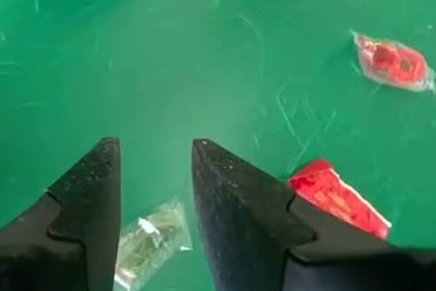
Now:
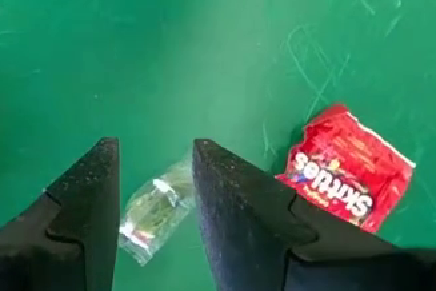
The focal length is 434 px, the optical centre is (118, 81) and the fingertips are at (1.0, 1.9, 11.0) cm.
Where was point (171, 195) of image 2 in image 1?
[156, 236]
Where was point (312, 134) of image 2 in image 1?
[295, 186]
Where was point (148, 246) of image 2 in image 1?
[129, 286]
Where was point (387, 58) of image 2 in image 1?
[370, 119]
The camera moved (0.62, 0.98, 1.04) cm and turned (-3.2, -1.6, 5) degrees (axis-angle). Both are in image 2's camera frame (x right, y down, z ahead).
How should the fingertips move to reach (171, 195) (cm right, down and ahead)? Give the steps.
Match in image 1: (156, 236)
Lens distortion: small, but the point shifts too little to triangulate reliably
Depth by eye ≈ 27.1 cm
Right of the camera = (x - centre x) · depth / focal length = (171 - 118) · 27.1 / 434 = 3.3 cm
Down from the camera = (y - centre y) · depth / focal length = (195 - 81) · 27.1 / 434 = 7.1 cm
Offset = (right, down, depth) - fingertips = (3.3, 7.1, 27.1) - (1.0, 1.9, 11.0) = (2.3, 5.2, 16.1) cm
If I closed now, would that point be between the fingertips? no
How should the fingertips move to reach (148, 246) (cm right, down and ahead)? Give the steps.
Match in image 1: (129, 286)
Lens distortion: small
Corrected for the turn = (129, 286) rotated by (3.2, 1.6, -5) degrees = (157, 255)
Disparity in x = 157 - 148 = 9 px, too small to triangulate
Depth by eye ≈ 26.2 cm
Right of the camera = (x - centre x) · depth / focal length = (148 - 118) · 26.2 / 434 = 1.8 cm
Down from the camera = (y - centre y) · depth / focal length = (246 - 81) · 26.2 / 434 = 10.0 cm
Offset = (right, down, depth) - fingertips = (1.8, 10.0, 26.2) - (1.0, 1.9, 11.0) = (0.8, 8.1, 15.2) cm
If I closed now, would that point be between the fingertips? no
